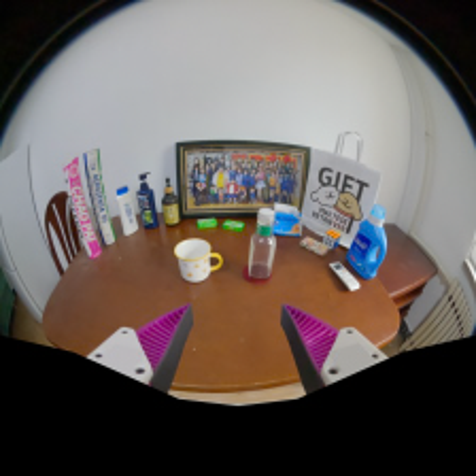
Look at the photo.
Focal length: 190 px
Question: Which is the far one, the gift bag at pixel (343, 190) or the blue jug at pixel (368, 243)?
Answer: The gift bag

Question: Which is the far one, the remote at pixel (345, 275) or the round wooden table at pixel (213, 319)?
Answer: The remote

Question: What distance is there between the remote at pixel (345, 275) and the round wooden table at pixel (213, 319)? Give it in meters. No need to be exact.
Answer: 0.42 m

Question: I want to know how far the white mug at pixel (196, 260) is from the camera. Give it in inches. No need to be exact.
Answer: 18 in

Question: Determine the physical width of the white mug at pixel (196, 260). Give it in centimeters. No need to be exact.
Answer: 12 cm

